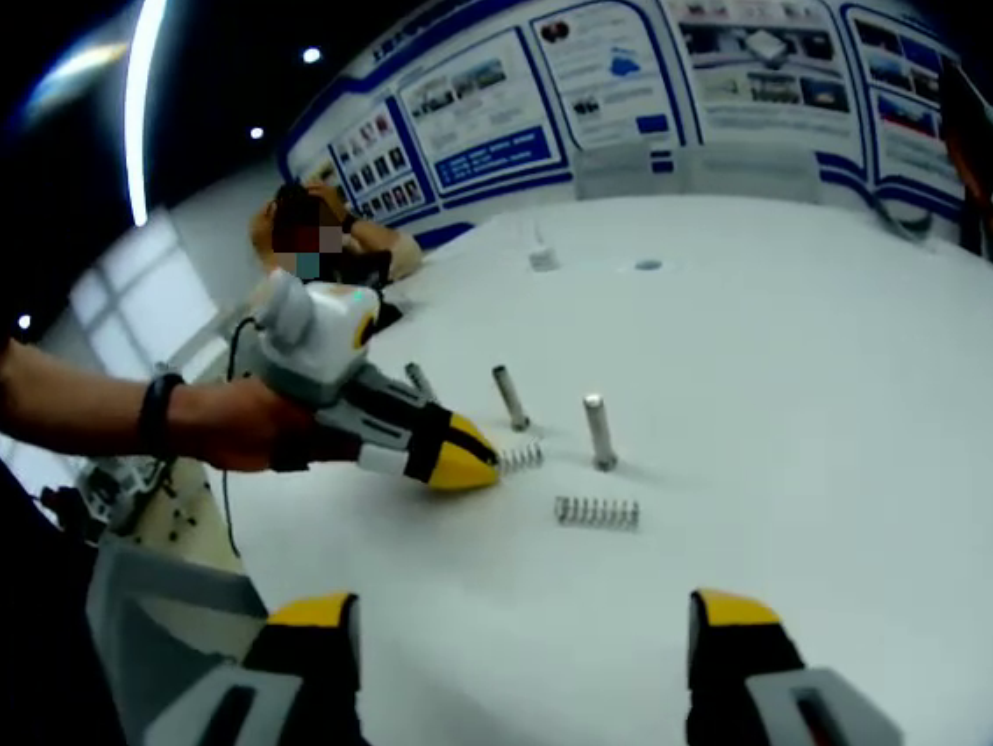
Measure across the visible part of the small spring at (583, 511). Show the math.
Real size ≈ 5.2 cm
Opposite edges: (554, 509), (638, 515)
Size in pixels = √((638 − 554)² + (515 − 509)²) = 84 px
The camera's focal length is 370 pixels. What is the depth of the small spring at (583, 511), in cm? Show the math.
Distance = focal length × real size ÷ size in pixels = 370 × 5.2 ÷ 84 = 22.9 cm
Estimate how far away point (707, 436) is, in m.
0.240
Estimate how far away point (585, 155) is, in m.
1.622
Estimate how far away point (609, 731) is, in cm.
12.8
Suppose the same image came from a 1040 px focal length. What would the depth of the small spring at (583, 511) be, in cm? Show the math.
Distance = focal length × real size ÷ size in pixels = 1040 × 5.2 ÷ 84 = 64.4 cm
